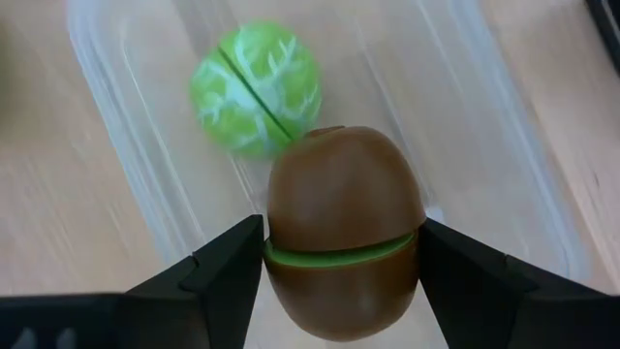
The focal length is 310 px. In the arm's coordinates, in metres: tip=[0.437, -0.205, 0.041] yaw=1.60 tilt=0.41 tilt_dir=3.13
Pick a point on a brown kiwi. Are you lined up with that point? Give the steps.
Brown kiwi: pixel (341, 223)
Spot straight below the gripper: (341, 232)
Error right in the picture: about -0.003 m
Error up in the picture: about 0.005 m
Picture right, in the arm's axes = (cos(yaw), sin(yaw)) = (cos(1.60), sin(1.60)) = (-0.029, 1.000)
Picture up, in the arm's axes = (-sin(yaw), cos(yaw)) = (-1.000, -0.029)
Move = error right * picture right + error up * picture up = -0.003 * (-0.029, 1.000) + 0.005 * (-1.000, -0.029) = (-0.005, -0.003) m
Target = tip + move = (0.437, -0.205) + (-0.005, -0.003) = (0.432, -0.208) m
Length of the move = sqrt((-0.005)^2 + (-0.003)^2) = 0.006 m
Lined up (within 0.02 m)? 0.006 < 0.02, so yes
